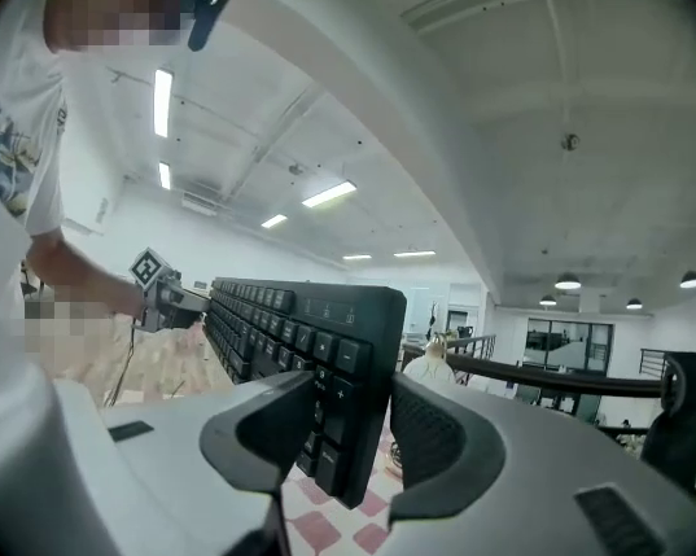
Compute the depth of the point at <428, 230> in camera coordinates.
5.42 m

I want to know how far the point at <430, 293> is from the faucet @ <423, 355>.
No faucet in view, so I can't say.

Depth of the keyboard @ <329, 336> from the viewer?
0.11 m

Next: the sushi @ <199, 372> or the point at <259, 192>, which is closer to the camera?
I can't spot any sushi.

